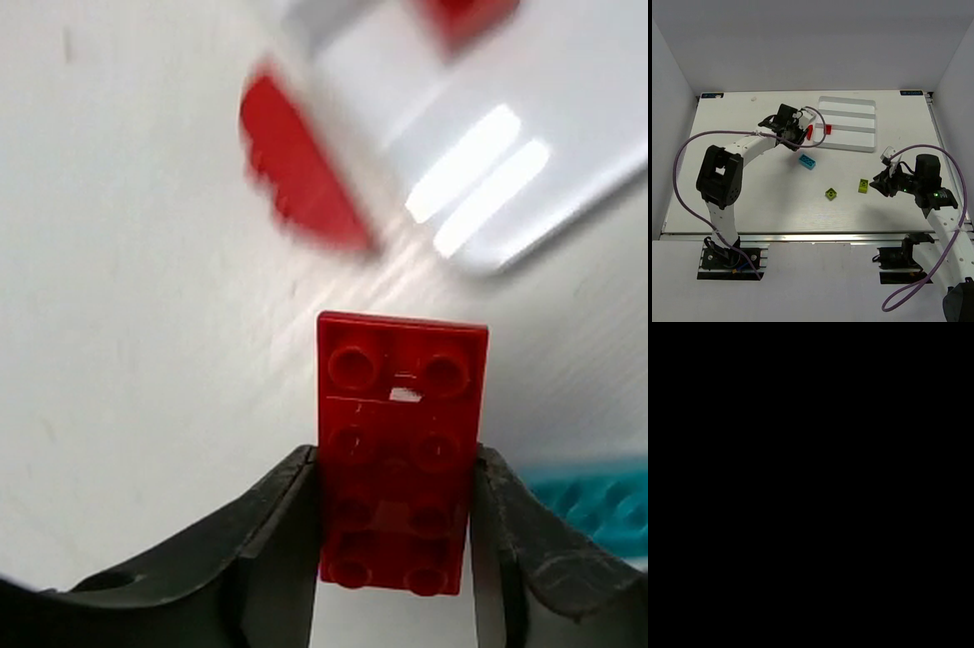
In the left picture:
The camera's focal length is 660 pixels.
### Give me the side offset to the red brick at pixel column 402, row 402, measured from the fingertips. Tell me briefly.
My estimate is 0.002 metres right.

